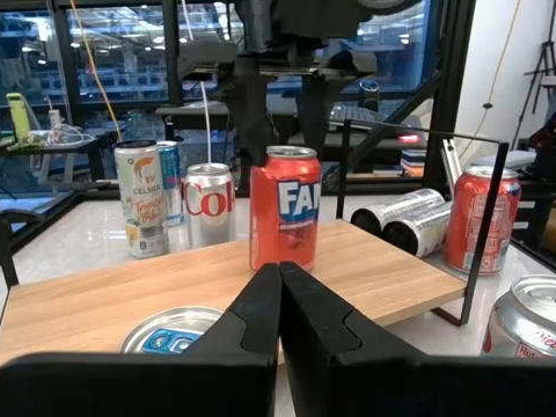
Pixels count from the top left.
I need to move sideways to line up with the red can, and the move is 2.9 cm to the right.
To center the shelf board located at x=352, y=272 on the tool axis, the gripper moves 10.4 cm to the right and 13.3 cm down.
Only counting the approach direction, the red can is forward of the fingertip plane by 22.1 cm.
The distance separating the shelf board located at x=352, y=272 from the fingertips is 29.5 cm.
